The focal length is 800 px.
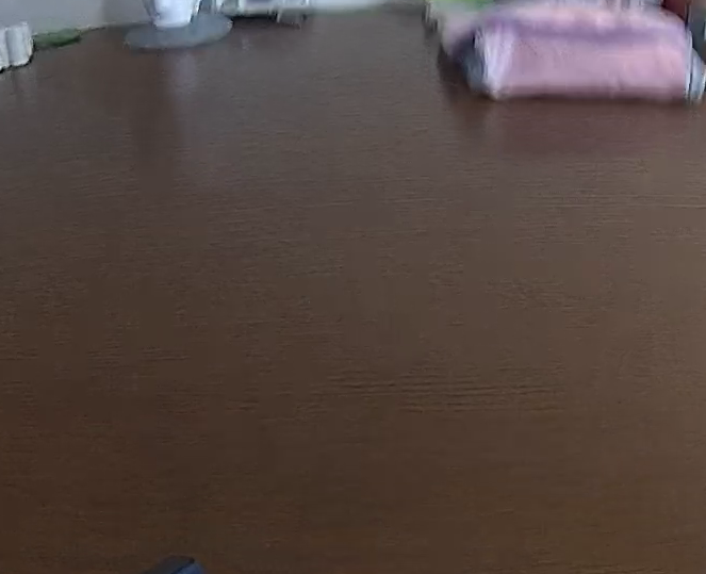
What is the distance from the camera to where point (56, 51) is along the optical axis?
1.987ft

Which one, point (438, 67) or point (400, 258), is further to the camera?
point (438, 67)

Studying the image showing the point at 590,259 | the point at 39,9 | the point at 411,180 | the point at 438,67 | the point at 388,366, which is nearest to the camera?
the point at 388,366

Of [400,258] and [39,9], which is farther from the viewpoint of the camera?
[39,9]

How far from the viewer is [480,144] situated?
38.1 centimetres

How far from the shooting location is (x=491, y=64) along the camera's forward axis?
17.10 inches

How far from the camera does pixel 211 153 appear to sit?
38.6 cm

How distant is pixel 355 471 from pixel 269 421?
0.104 feet

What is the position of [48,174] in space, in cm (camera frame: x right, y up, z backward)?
(-15.6, 5.9, -38.4)

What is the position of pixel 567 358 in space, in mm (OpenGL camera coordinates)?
(65, -21, -235)

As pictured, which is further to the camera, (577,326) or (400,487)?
(577,326)

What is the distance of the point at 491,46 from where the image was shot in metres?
0.434

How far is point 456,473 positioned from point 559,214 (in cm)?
15.1

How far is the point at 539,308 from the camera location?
0.850 ft

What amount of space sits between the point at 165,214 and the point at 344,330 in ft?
0.390

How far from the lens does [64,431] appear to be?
0.722 ft

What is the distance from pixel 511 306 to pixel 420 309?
0.030 meters

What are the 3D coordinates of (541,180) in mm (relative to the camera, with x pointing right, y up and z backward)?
(82, 48, -345)

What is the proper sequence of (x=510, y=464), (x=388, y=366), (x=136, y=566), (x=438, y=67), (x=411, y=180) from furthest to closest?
(x=438, y=67), (x=411, y=180), (x=388, y=366), (x=510, y=464), (x=136, y=566)

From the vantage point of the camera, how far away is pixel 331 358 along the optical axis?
0.242 meters

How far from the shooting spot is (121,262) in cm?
30.2

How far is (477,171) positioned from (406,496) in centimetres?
19.5

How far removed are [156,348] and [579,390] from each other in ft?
0.436
